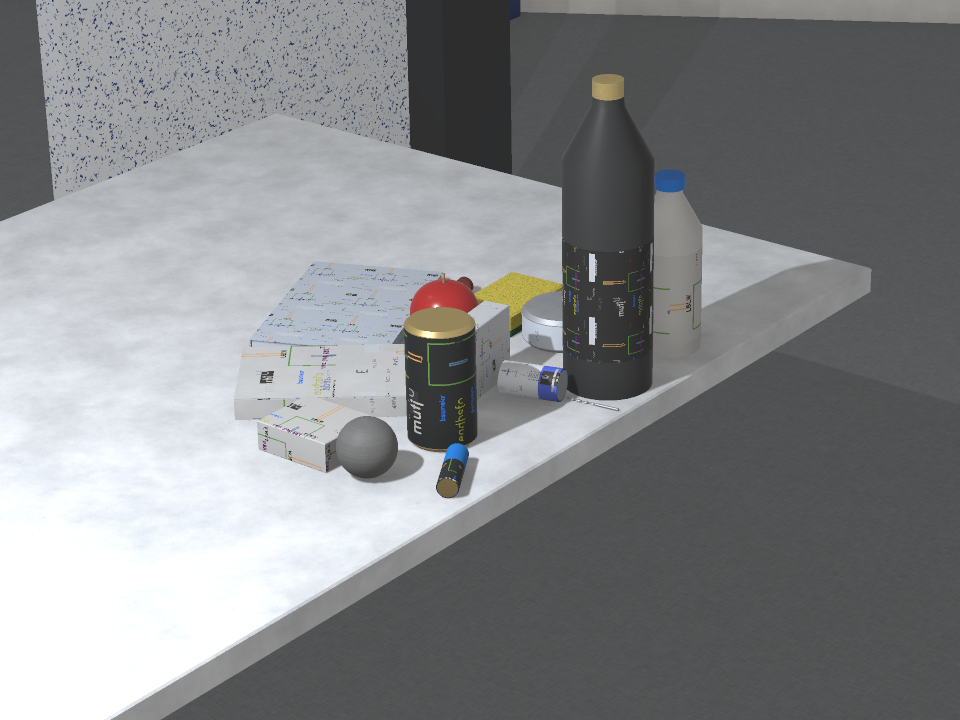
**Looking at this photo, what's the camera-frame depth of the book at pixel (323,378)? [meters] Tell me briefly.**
Maybe 2.6 m.

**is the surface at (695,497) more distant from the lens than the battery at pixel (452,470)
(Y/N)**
Y

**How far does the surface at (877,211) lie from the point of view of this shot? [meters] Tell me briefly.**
4.7 m, roughly.

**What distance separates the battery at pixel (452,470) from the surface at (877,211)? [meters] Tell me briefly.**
The distance is about 2.5 m.

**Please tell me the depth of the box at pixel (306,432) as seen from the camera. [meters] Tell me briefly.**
Roughly 2.4 m.

